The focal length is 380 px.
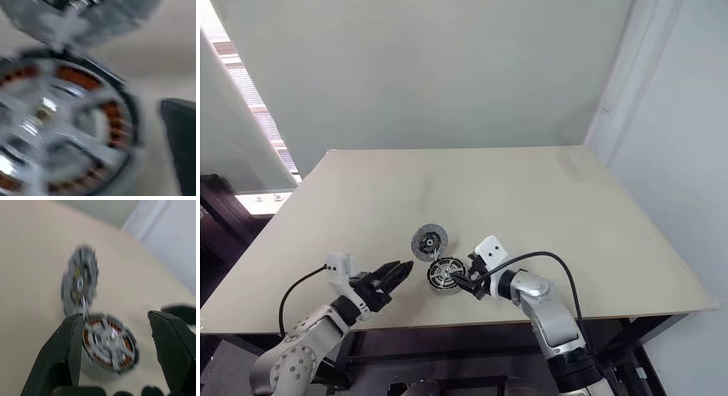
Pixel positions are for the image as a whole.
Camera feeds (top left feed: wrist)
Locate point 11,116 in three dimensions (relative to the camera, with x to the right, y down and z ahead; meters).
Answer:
(-0.042, 0.009, 0.185)

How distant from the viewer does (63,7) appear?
7.63 inches

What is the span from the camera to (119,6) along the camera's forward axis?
0.196 meters

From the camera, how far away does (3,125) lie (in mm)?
182

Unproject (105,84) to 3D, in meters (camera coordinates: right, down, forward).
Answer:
(0.003, -0.007, 0.200)

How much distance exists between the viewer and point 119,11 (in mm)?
197

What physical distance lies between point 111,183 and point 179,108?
7.6 cm

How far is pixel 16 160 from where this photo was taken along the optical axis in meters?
0.174

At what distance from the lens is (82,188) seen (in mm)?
171

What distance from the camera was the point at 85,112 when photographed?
0.192 meters

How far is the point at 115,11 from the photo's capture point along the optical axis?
7.72 inches

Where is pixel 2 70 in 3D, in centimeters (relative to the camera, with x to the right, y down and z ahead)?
(-5.0, -1.5, 19.8)

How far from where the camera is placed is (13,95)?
0.190 metres

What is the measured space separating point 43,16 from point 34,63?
0.025 m

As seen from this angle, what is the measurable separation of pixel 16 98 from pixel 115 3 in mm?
69

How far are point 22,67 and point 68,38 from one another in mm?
28

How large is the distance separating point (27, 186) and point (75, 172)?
22mm
